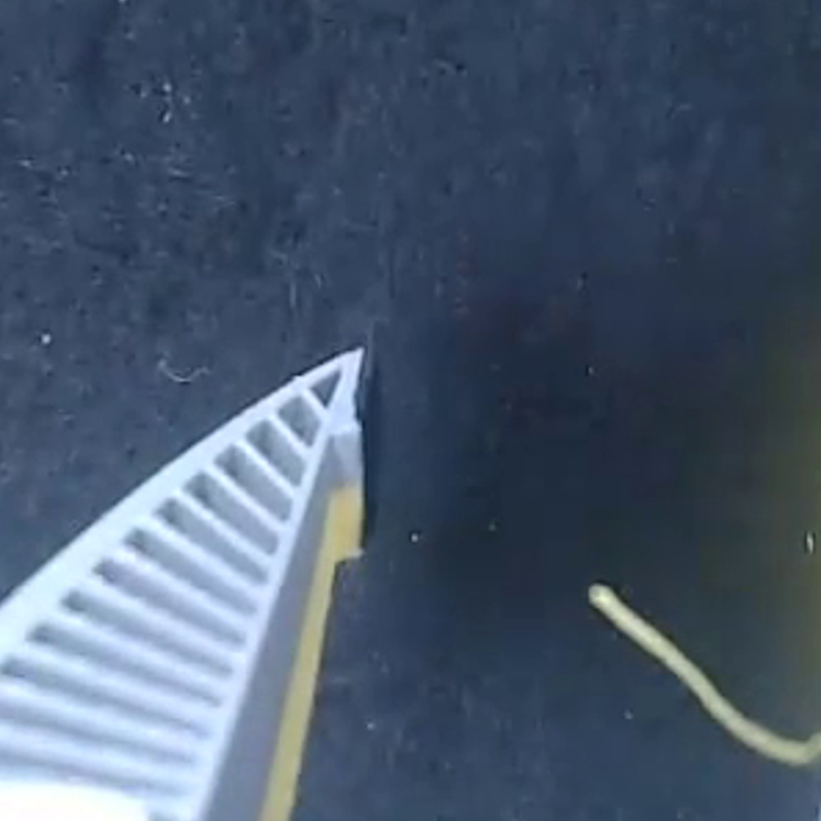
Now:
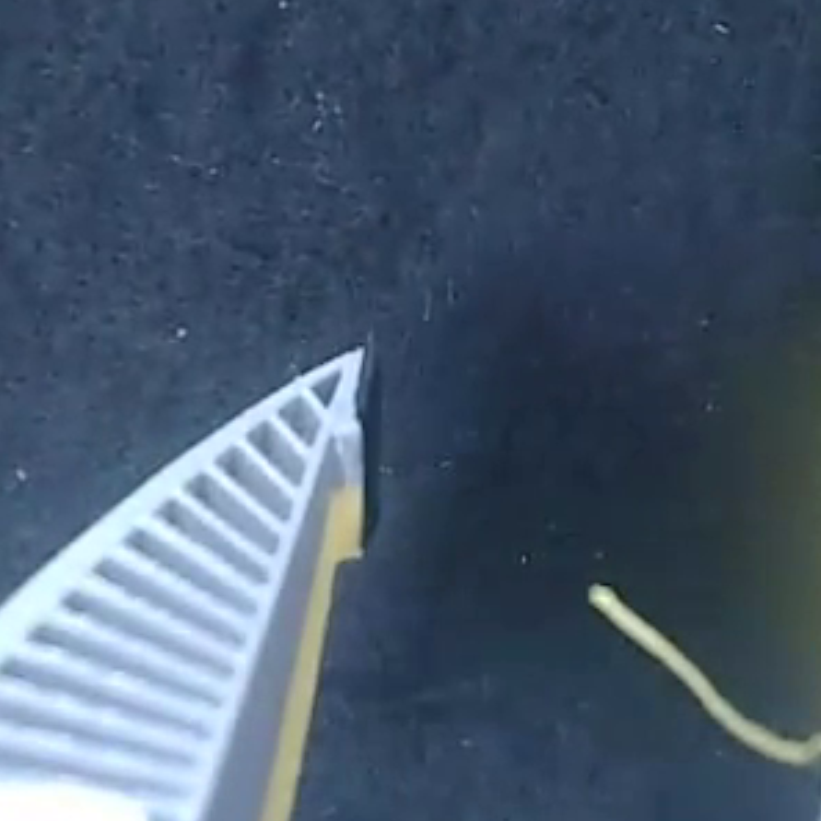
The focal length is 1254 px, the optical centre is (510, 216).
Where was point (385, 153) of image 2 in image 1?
[240, 140]
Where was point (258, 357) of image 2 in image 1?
[126, 358]
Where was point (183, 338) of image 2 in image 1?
[48, 344]
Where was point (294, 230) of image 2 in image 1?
[152, 226]
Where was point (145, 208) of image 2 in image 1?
out of view
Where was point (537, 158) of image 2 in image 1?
[396, 133]
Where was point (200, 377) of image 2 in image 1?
[68, 382]
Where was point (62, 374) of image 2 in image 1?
out of view
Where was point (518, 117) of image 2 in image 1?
[373, 92]
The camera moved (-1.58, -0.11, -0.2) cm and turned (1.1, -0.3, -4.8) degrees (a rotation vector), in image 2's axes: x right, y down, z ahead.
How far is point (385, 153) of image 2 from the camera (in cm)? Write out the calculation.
Match in image 1: (240, 140)
Lens distortion: small
With the camera's turn undone = (240, 140) rotated by (-1.1, 0.3, 4.8) degrees = (253, 142)
Disparity in x = 253 - 385 = -132 px
Pixels from centre = 253 - 510 = -257 px
Depth = (focal length * move right - pixels from centre * move ahead) / disparity = (1254 * (-1.58) - (-257) * (-0.2)) / (-132) = (-1981.32 - 51.4) / (-132) = -2032.72 / (-132) = 15.4 cm
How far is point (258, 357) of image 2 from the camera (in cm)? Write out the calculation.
Match in image 1: (126, 358)
Lens distortion: small
With the camera's turn undone = (126, 358) rotated by (-1.1, 0.3, 4.8) degrees = (121, 350)
Disparity in x = 121 - 258 = -137 px
Pixels from centre = 121 - 510 = -389 px
Depth = (focal length * move right - pixels from centre * move ahead) / disparity = (1254 * (-1.58) - (-389) * (-0.2)) / (-137) = (-1981.32 - 77.8) / (-137) = -2059.12 / (-137) = 15.0 cm
